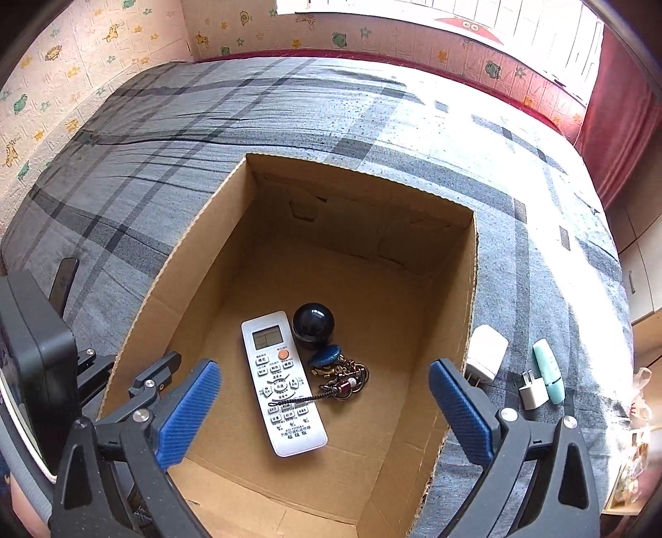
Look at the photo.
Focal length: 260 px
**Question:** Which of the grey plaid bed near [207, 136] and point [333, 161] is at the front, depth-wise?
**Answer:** Point [333, 161]

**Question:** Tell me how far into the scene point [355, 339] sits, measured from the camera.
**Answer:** About 0.251 m

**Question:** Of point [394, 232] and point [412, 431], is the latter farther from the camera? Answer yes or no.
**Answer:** No

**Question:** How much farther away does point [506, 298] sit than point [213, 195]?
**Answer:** About 0.072 m

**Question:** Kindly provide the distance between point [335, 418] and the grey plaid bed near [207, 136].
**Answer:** About 0.569 m

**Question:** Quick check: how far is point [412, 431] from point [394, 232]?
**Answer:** About 0.181 m

